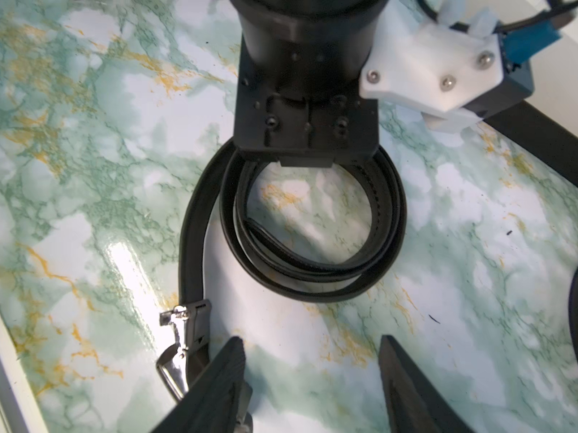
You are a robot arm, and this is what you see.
Prompt: the spot at pixel (398, 118) or the buckle at (178, 351) nearer to camera
Response: the buckle at (178, 351)

Prompt: Is the camera more than 40 cm away from the coiled belt at (305, 279)?
Response: no

Prompt: What is the range offset of the spot at pixel (490, 225) behind the spot at pixel (374, 377)? (Unit: centimetres)
Response: about 3.7 cm

